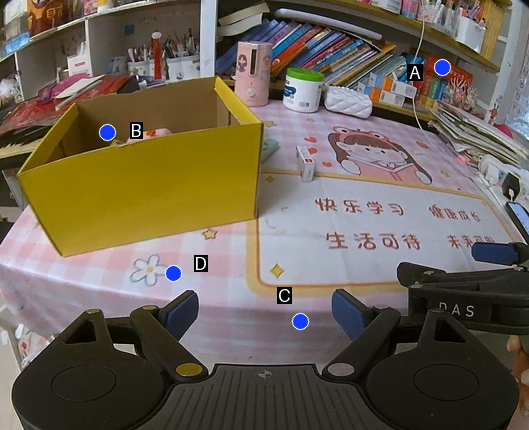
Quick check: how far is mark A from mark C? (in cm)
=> 92.5cm
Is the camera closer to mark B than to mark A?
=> yes
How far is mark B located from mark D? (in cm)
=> 27.9cm
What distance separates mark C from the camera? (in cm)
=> 23.0cm
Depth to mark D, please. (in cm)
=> 23.6cm
